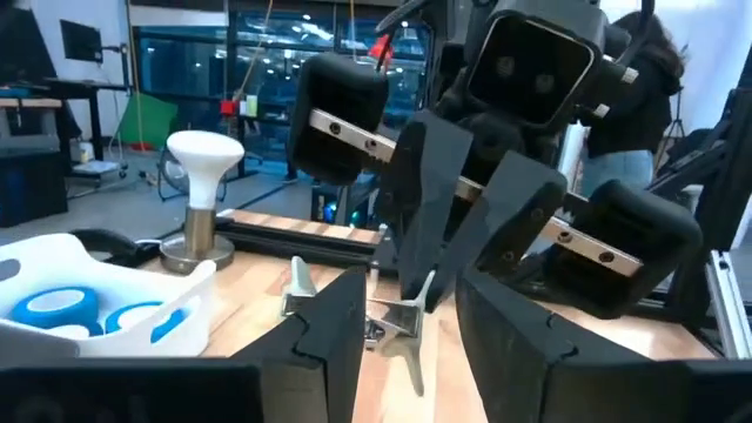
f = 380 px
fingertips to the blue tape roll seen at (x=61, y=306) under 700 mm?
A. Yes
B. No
A
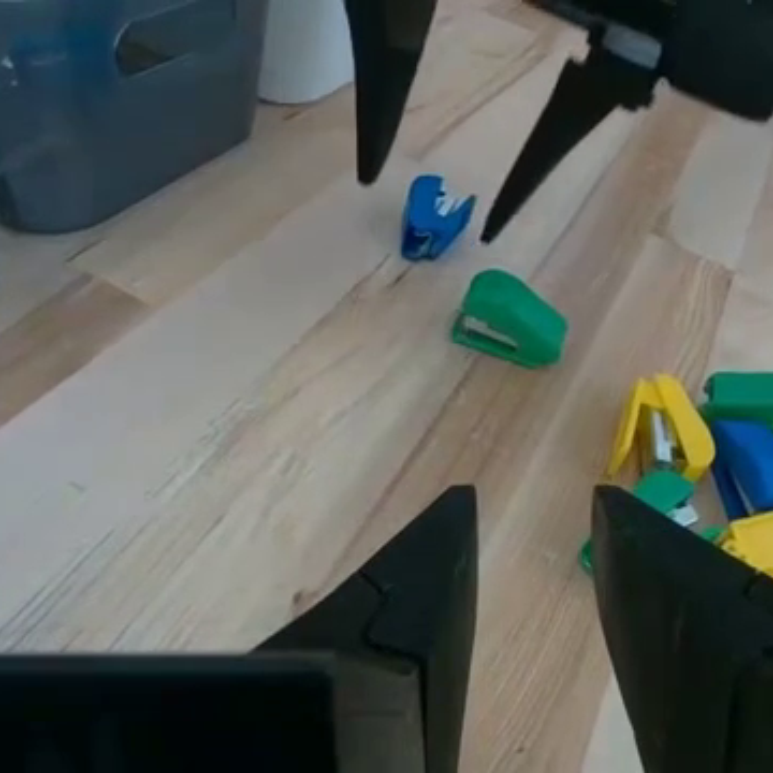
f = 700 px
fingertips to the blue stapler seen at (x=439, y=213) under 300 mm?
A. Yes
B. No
A
